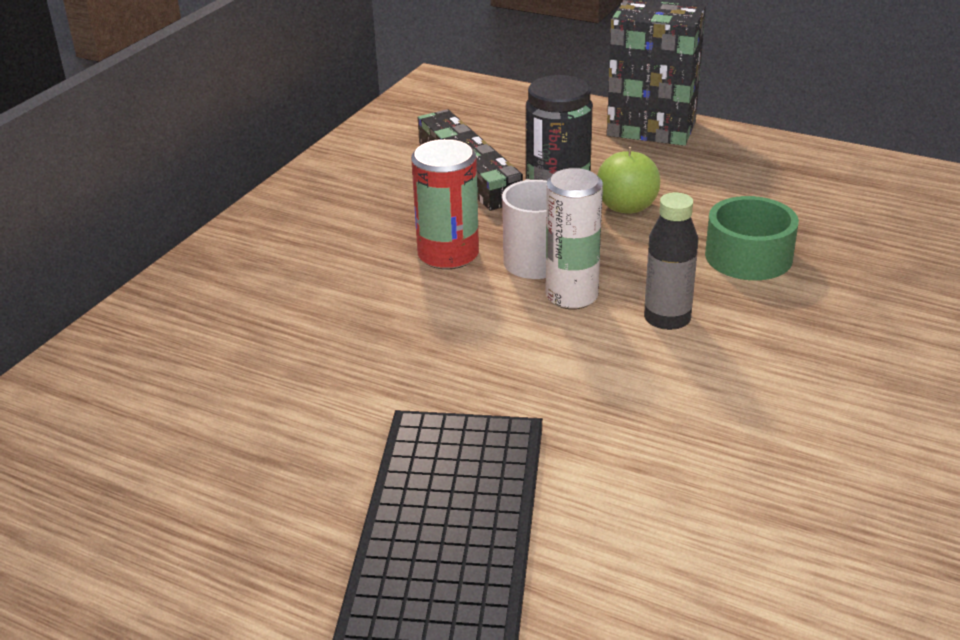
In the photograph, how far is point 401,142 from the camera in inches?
58.92

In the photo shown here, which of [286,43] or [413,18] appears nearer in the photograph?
[286,43]

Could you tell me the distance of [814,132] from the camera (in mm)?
2943

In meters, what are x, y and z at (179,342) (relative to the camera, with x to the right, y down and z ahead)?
(-0.292, 0.022, 1.157)

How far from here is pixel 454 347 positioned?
1.139 meters

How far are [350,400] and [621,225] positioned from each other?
40.5cm

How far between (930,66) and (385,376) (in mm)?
2625

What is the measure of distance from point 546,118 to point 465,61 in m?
2.181

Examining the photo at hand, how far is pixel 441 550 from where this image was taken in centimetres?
90.4

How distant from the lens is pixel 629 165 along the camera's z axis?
129.8 centimetres

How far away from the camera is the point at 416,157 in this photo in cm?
119.8

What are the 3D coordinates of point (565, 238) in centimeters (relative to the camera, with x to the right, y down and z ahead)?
(8.2, -7.8, 113.6)

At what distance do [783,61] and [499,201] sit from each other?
219.8cm

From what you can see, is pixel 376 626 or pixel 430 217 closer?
pixel 376 626

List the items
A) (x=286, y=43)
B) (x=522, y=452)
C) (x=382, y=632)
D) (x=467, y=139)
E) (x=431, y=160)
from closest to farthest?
(x=382, y=632), (x=522, y=452), (x=431, y=160), (x=467, y=139), (x=286, y=43)

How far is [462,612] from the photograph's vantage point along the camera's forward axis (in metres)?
0.850

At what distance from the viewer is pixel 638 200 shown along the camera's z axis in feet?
4.274
